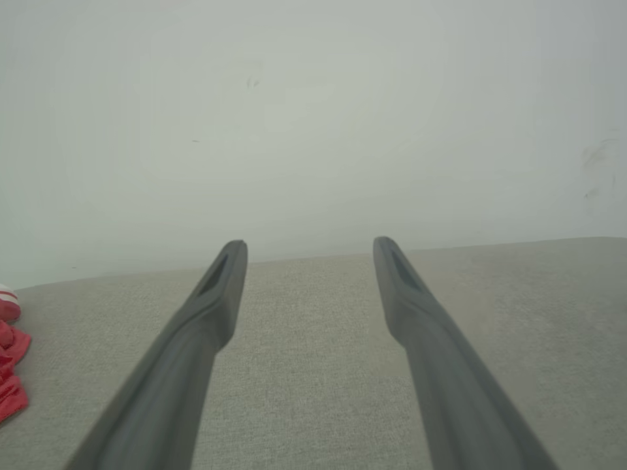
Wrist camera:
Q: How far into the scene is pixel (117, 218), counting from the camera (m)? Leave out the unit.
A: 0.587
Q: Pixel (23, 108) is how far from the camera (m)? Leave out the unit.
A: 0.493
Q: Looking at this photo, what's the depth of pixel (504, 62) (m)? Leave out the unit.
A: 0.552
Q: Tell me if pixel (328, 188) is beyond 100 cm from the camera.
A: nope
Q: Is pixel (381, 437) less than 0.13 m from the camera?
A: nope
